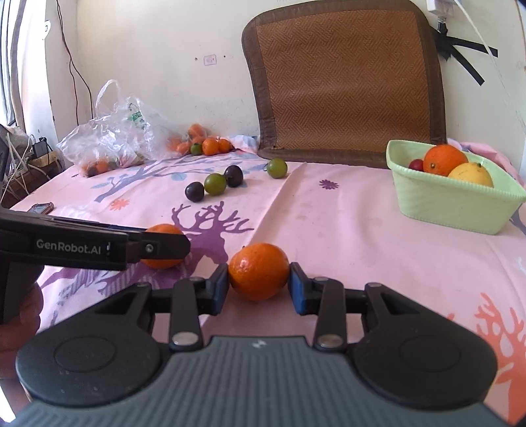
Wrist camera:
The vertical direction in the picture that takes the brown woven cushion @ column 346, row 76 to the green basket @ column 428, row 197 is down.
Moving the lemon @ column 464, row 172 over to the small orange @ column 258, row 270 requires a horizontal shift in the frame to the left.
With respect to the small orange @ column 258, row 270, the brown woven cushion @ column 346, row 76 is positioned to the right in the frame.
Pushing the lemon @ column 464, row 172 to the brown woven cushion @ column 346, row 76 moves it, in depth from the camera, farther
toward the small orange @ column 258, row 270, the camera-relative depth direction for the green basket @ column 428, row 197: closer
